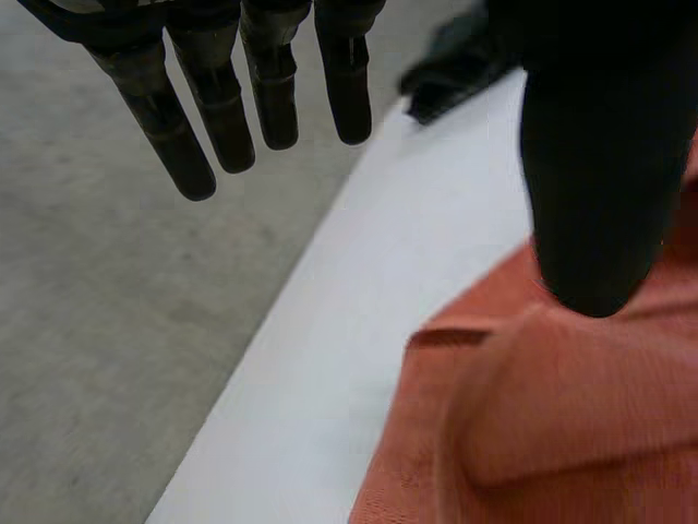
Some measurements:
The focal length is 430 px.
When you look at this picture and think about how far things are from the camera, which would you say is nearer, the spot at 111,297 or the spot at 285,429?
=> Going with the spot at 285,429.
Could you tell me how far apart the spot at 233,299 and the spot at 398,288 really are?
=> Looks like 34.2 cm.
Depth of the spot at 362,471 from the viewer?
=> About 29.0 cm.
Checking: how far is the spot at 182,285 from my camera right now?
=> 62.1 cm.
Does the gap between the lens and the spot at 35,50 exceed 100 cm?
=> nope
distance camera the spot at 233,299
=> 66.1 cm, roughly.
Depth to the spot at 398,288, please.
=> I'd estimate 40.6 cm.
